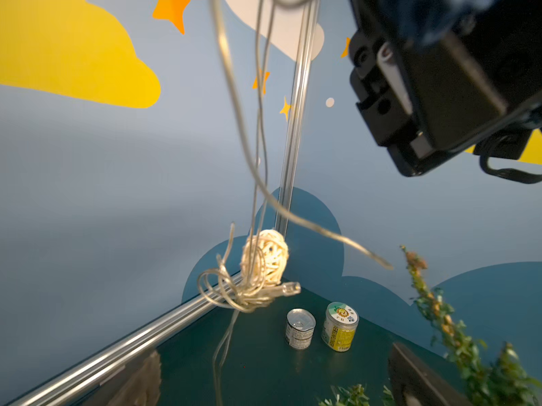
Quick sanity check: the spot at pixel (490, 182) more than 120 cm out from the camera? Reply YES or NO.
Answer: NO
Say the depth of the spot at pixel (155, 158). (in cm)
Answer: 41.9 cm
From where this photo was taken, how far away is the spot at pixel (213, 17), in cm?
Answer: 44.3 cm
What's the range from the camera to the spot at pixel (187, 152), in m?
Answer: 0.468 m
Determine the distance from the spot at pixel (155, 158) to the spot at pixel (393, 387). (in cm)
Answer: 44.4 cm
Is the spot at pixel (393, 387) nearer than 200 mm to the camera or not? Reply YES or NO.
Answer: YES
